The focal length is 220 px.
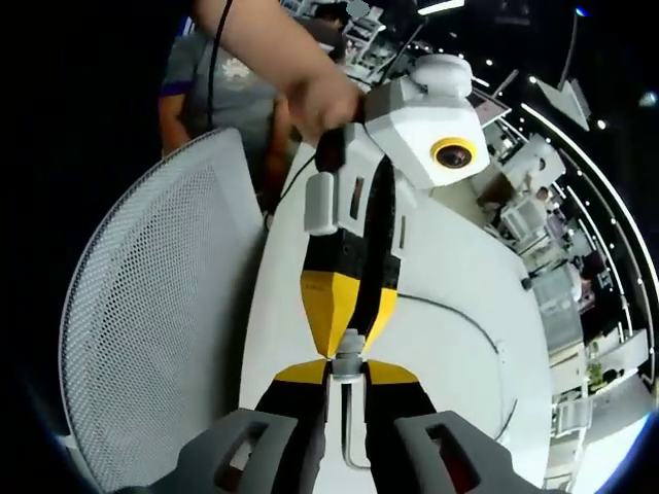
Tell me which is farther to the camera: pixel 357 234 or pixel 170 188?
pixel 170 188

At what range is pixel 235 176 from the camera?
9.14 inches

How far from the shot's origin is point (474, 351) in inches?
15.00

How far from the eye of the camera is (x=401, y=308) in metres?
0.357

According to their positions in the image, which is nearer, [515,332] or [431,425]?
[431,425]

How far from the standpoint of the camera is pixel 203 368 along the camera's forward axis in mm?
191

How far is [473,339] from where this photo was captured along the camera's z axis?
0.399 metres

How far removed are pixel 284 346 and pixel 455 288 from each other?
39.9 cm

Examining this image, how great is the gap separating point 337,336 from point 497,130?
5.922 meters

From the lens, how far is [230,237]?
0.847 ft

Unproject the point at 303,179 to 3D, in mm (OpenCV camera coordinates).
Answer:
(-71, -152, 417)

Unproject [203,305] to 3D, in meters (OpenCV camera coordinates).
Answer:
(-0.155, 0.057, 0.211)

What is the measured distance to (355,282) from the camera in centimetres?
11.3

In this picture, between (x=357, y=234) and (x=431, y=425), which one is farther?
(x=357, y=234)

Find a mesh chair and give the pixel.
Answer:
(154, 309)

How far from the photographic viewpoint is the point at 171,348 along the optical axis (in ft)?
0.501

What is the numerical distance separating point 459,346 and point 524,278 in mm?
686

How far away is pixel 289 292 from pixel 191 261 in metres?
0.140
